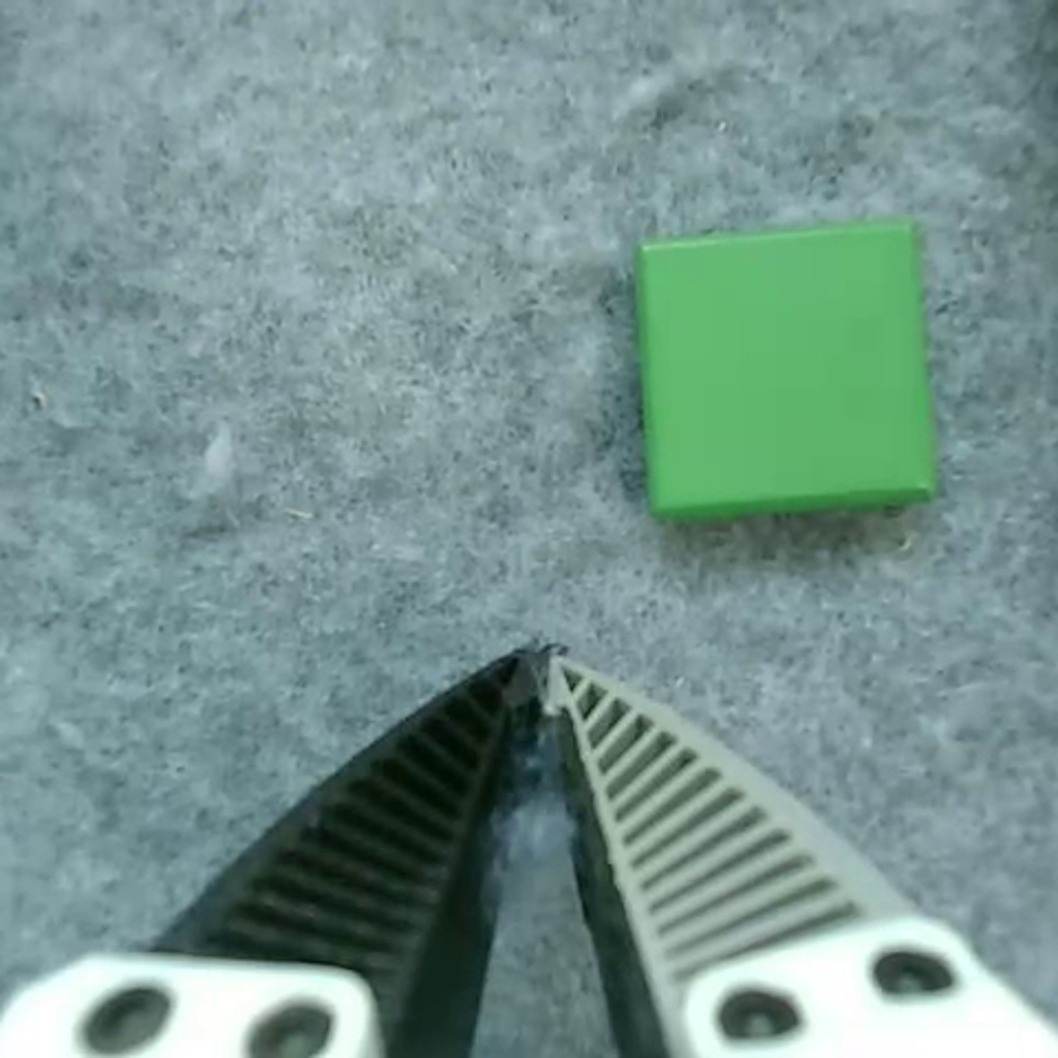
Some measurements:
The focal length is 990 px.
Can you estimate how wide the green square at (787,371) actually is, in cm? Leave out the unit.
3.4
